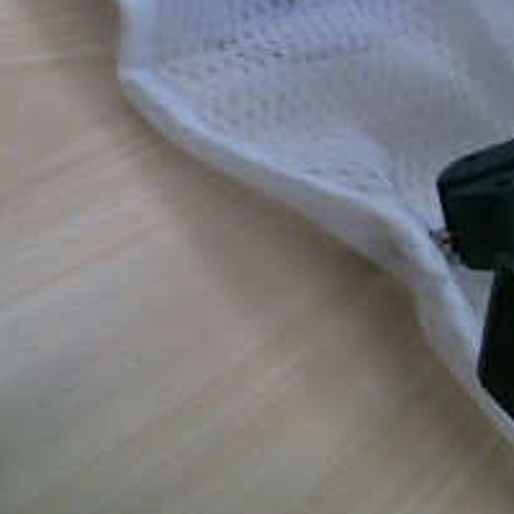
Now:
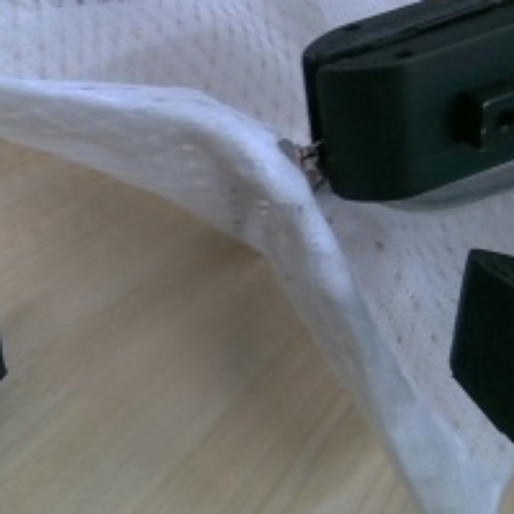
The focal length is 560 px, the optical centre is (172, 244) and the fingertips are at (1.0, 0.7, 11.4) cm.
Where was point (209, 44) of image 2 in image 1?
[405, 85]
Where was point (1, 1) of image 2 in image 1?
[256, 65]
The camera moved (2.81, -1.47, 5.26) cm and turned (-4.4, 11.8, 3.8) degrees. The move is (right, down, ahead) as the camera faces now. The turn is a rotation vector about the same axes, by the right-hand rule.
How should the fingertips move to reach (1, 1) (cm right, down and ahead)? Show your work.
Same point in image 1: (256, 65)
Lens distortion: small
With the camera's turn undone = (256, 65) rotated by (4.4, -11.8, -3.8) degrees = (127, 16)
Disparity in x = 127 - 1 = 126 px
Pixels from centre = 127 - 172 = -45 px
Depth = (focal length · move right - pixels from centre · move ahead) / disparity = (560 · 2.81 - (-45) · 5.26) / 126 = (1573.6 - (-236.7)) / 126 = 1810.3 / 126 = 14.4 cm
Right of the camera = (x - centre x) · depth / focal length = (1 - 172) · 14.4 / 560 = -4.4 cm
Down from the camera = (y - centre y) · depth / focal length = (1 - 244) · 14.4 / 560 = -6.2 cm
From the fingertips = (right, down, depth) - fingertips = (-4.4, -6.2, 14.4) - (1.0, 0.7, 11.4) = (-5.4, -6.9, 3.0) cm
If I closed now, would that point be between the fingertips? no
